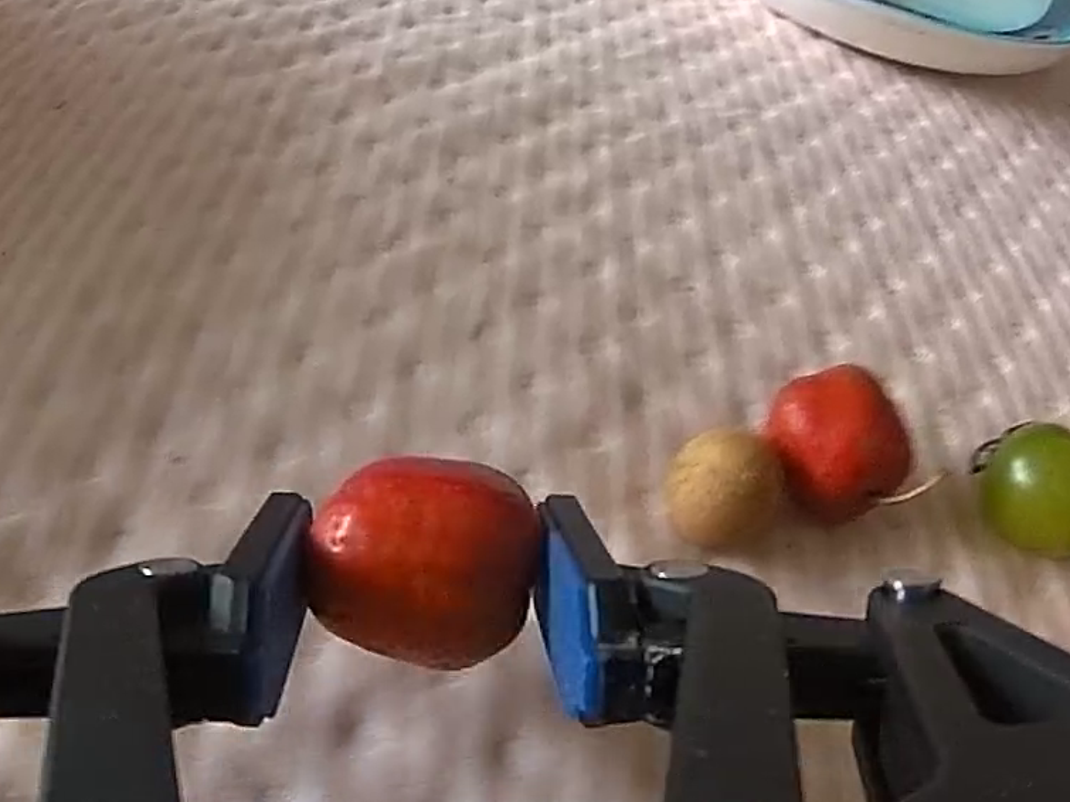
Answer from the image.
[request] how wide would u say the red fruit seen at (423, 551) is
Reply in plain English.
[reply] Around 30 mm across.
[request] Which has the larger distance to the camera, the red fruit seen at (423, 551) or the green fruit seen at (1045, 500)? Reply in plain English.
[reply] The green fruit is further.
